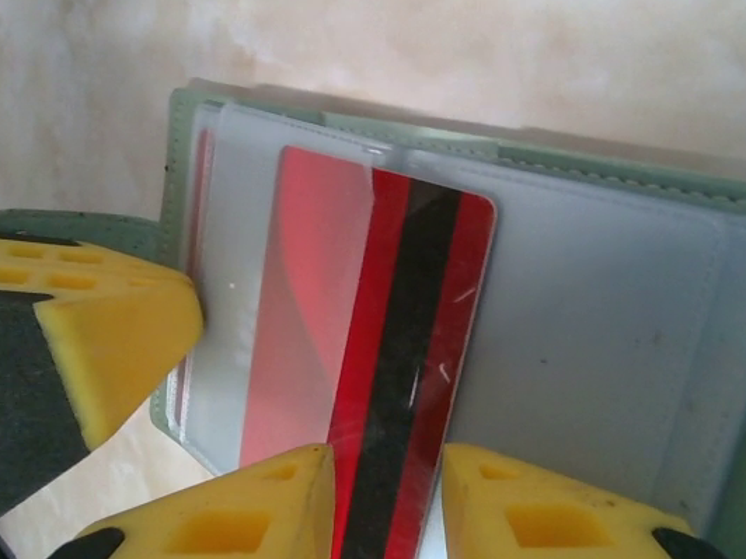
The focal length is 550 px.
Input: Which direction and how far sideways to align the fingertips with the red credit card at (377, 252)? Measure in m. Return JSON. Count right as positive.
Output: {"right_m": -0.002}
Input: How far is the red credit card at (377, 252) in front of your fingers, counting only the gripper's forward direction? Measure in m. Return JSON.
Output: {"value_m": 0.026}
